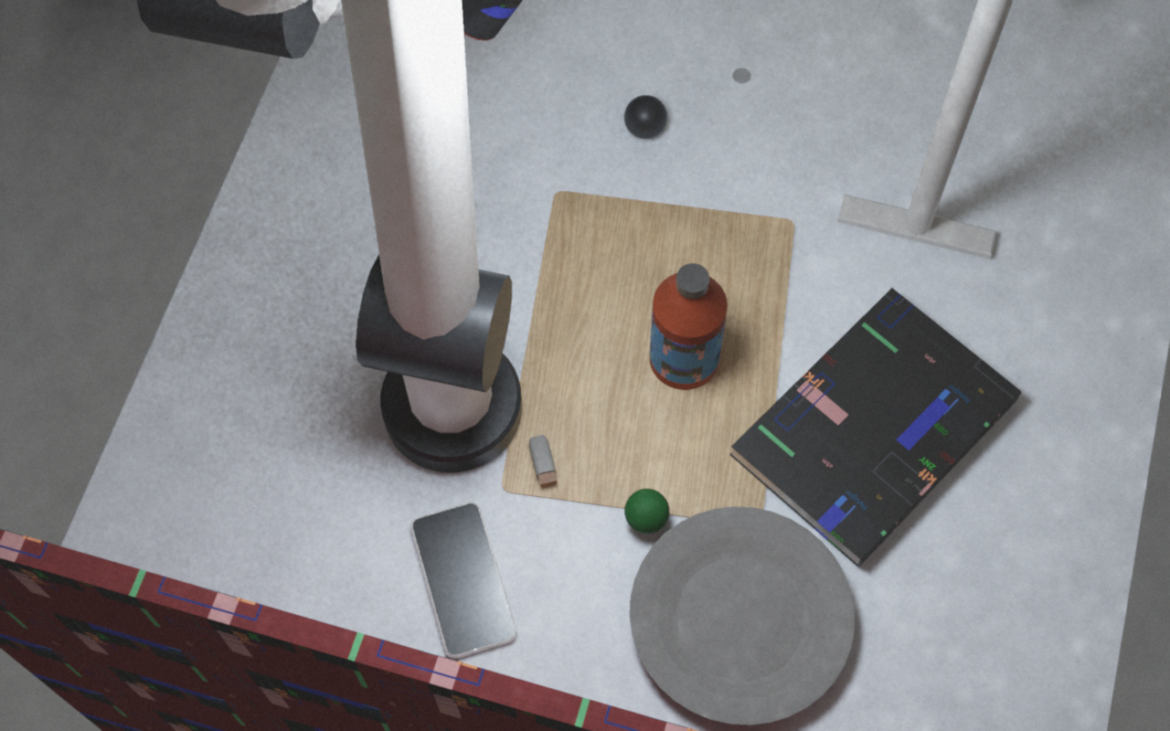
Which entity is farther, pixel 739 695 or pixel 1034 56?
pixel 1034 56

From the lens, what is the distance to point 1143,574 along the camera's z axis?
96.82 inches

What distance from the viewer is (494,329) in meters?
1.423

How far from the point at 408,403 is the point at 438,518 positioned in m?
0.115

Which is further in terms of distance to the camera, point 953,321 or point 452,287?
point 953,321

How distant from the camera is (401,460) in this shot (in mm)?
1606

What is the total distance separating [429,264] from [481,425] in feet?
1.005

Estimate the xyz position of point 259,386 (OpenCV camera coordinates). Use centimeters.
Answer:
(-32.4, 2.0, 164.1)

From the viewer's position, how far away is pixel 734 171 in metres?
1.742

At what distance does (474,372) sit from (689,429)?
0.954 feet

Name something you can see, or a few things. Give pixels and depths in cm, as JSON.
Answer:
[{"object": "book", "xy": [875, 426], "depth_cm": 159.1}, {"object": "phone", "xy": [463, 580], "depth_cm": 154.6}]

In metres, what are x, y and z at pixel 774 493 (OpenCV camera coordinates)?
(0.182, 0.123, 1.585)

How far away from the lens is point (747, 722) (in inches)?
58.03

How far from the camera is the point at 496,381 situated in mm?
1600

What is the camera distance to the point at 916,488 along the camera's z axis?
5.130 feet

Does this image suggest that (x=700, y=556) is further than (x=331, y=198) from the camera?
No

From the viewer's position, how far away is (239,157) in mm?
1754

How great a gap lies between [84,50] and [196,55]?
0.648 ft
